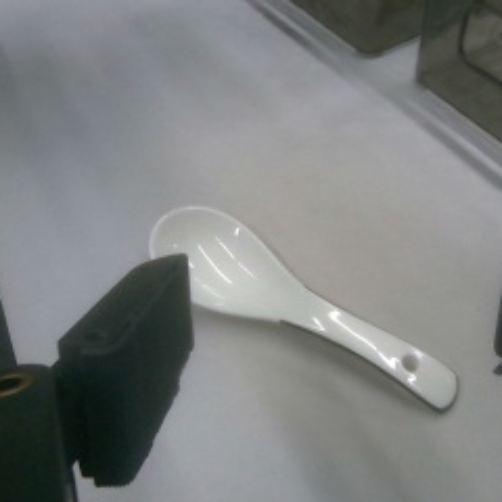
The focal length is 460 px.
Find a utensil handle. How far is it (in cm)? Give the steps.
Position in the image: (402, 360)
Opposite edges: (296, 302), (455, 394)
Apparent size = √((455 - 296)² + (394 - 302)²) = 184 px
Real size ≈ 7.0 cm
Distance = focal length · real size / apparent size = 460 · 7.0 / 184 = 17.5 cm
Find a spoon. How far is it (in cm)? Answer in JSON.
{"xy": [243, 285], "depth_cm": 19.8}
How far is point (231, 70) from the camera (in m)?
0.298
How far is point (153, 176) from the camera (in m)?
0.242
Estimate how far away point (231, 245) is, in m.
0.204
